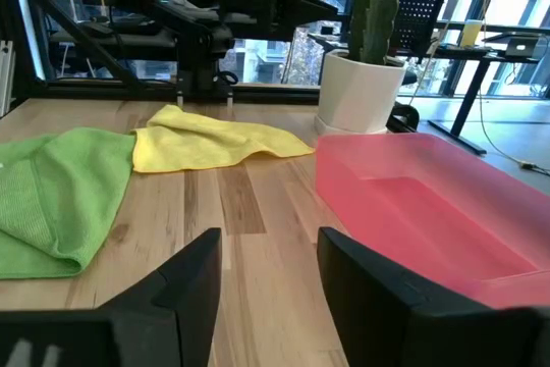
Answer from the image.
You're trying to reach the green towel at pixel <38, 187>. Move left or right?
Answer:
left
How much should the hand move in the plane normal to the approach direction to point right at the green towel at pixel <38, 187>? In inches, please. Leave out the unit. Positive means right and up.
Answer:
(-9.7, -3.2)
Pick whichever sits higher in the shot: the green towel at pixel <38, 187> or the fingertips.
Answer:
the green towel at pixel <38, 187>
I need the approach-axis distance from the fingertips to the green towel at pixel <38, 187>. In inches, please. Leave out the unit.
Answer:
10.3
